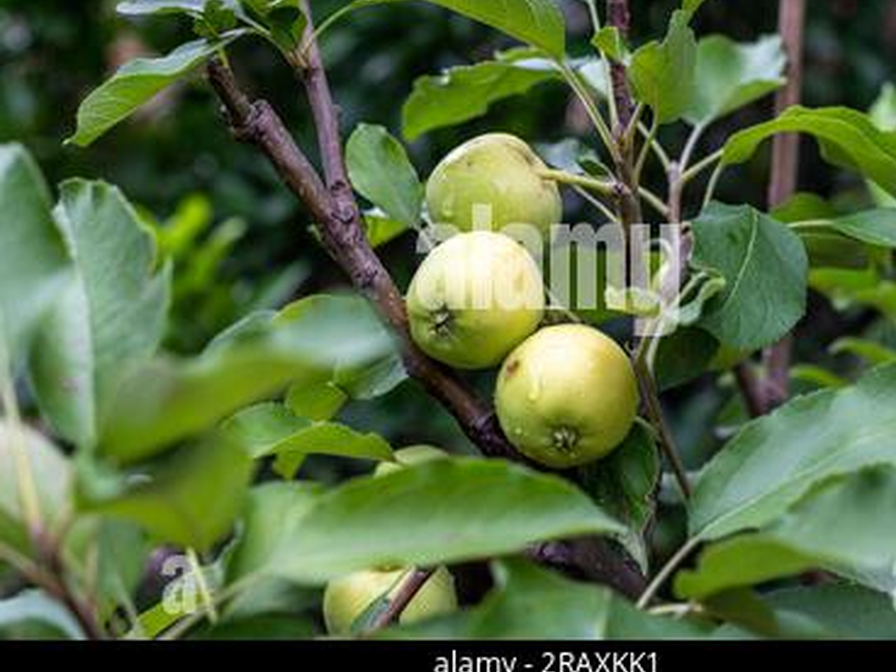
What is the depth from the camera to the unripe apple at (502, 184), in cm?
99.0
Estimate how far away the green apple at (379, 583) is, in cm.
98.1
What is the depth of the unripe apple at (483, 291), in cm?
94.2
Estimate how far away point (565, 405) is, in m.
0.940
